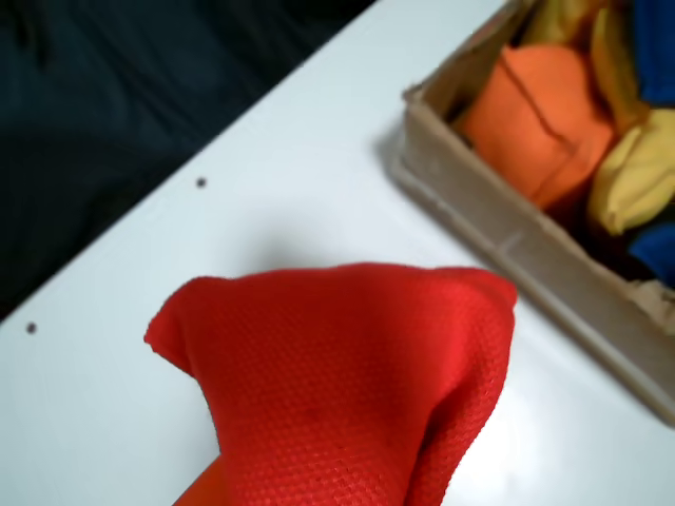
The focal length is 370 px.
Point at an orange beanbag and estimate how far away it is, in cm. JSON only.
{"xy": [538, 123], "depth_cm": 14.4}
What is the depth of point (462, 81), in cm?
17.9
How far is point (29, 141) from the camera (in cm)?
29.6
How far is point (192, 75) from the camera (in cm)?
31.7
